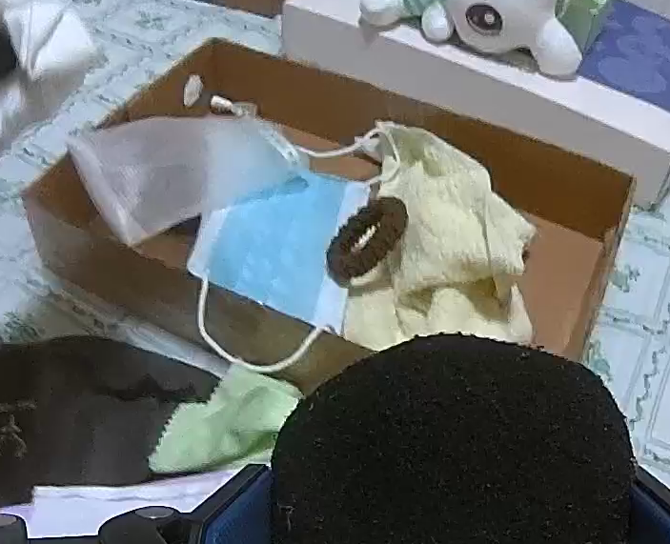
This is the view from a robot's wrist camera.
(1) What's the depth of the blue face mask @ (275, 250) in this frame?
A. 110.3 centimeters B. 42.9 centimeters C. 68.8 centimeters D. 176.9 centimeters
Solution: B.
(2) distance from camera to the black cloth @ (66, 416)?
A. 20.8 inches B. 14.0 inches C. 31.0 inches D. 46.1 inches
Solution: B.
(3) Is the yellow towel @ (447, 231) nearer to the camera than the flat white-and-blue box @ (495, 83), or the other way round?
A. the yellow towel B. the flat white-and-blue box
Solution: A.
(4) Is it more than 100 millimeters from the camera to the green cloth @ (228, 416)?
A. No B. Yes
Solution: B.
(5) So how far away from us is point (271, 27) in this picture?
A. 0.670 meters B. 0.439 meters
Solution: A.
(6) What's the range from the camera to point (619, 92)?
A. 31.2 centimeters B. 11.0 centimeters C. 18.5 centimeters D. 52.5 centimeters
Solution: D.
